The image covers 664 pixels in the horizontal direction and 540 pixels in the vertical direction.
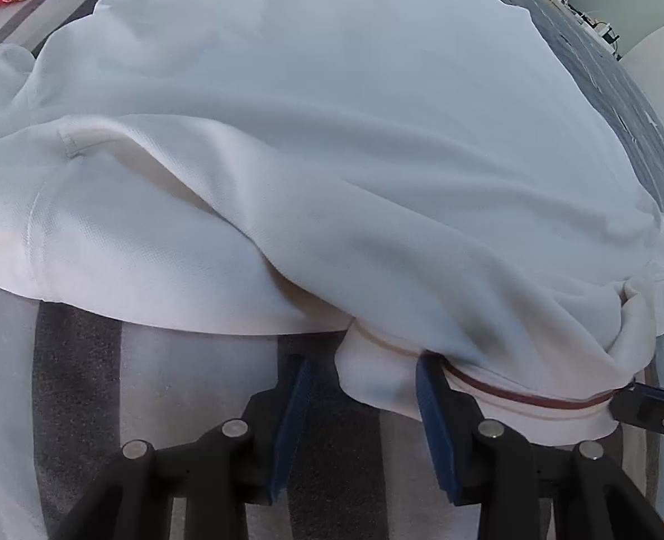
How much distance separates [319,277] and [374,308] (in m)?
0.022

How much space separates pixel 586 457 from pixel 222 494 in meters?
0.080

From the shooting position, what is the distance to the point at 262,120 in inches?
5.56

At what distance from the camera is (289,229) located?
0.390 feet

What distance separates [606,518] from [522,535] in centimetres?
2.0

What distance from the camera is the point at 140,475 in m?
0.057

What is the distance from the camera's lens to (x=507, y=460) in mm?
60

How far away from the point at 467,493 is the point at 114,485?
77 mm

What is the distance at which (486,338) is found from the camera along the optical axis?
118 mm

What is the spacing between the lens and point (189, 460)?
6.5 centimetres

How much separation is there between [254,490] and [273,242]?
0.265 feet

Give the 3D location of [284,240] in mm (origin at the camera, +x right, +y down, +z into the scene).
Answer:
(-17, -10, 119)

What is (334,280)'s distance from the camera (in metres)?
0.118

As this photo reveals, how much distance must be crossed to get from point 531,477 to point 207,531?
2.58 inches

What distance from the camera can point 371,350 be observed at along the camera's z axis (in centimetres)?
12.2

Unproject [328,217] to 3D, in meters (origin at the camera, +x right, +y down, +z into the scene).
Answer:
(-0.001, -0.018, 0.118)

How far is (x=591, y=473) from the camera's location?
0.162 feet

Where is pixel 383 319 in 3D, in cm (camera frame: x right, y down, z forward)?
(1.7, 1.7, 11.7)
